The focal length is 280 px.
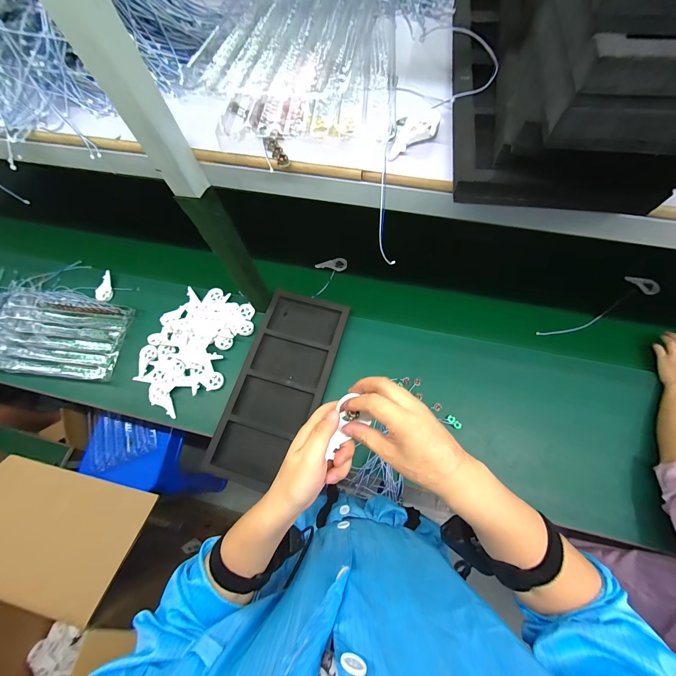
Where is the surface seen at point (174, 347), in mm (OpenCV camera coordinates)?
(-446, 27, 775)

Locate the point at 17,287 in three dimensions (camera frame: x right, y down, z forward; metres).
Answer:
(-0.956, -0.150, 0.848)

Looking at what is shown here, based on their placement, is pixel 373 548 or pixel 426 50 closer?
pixel 373 548

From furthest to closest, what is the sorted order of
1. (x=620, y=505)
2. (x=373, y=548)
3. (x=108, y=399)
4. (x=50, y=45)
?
(x=108, y=399) → (x=620, y=505) → (x=50, y=45) → (x=373, y=548)

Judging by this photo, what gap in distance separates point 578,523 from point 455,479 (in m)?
0.557

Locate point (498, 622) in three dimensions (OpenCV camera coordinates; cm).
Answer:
(14.5, 25.7, 25.7)

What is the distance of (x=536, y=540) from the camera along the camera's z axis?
0.920 feet

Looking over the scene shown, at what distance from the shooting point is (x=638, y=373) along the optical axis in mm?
717

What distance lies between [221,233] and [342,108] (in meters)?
0.284

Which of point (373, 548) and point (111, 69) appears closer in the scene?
point (111, 69)

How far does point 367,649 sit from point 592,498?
66.1 centimetres

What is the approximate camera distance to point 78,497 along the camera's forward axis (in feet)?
2.553

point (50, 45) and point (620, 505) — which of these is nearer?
point (50, 45)

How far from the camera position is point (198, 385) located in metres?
0.731

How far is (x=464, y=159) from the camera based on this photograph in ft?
1.131

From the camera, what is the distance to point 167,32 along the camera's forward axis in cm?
46.0

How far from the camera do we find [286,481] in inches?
11.66

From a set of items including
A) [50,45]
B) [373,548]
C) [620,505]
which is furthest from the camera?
[620,505]

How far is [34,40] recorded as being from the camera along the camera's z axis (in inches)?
16.18

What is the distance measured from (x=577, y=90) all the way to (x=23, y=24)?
2.308 feet

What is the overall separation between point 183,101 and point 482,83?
0.456m

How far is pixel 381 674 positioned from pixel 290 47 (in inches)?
28.20

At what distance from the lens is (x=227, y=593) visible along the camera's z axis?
1.020ft
